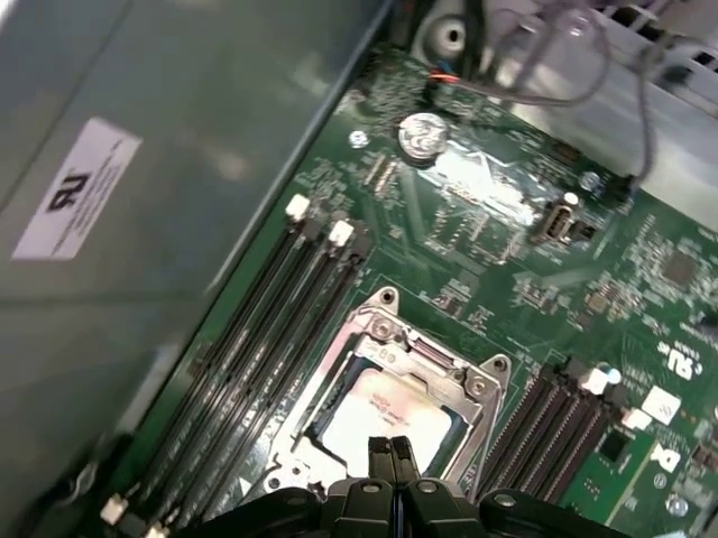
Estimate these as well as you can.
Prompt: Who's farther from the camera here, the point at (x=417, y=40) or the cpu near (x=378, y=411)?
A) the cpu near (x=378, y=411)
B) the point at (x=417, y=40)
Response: B)

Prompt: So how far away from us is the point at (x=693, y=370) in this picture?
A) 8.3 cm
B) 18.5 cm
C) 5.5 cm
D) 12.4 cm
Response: B)

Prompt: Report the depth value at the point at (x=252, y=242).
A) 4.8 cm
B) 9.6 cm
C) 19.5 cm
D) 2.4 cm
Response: C)

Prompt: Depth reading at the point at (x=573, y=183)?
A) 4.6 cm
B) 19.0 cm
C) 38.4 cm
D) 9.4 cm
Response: B)

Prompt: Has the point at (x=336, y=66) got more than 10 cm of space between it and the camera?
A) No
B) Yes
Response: B)

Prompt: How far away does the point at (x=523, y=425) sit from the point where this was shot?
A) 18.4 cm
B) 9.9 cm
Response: A)

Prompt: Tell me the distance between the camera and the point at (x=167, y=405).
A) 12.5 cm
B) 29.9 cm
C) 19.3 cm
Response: C)

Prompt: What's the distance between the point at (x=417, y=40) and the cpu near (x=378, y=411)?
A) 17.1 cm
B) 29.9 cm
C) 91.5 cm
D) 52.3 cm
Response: A)

